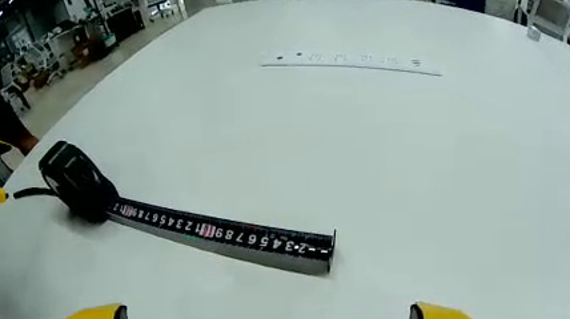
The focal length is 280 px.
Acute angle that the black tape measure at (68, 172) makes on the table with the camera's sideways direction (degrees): 9°
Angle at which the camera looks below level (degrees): 43°
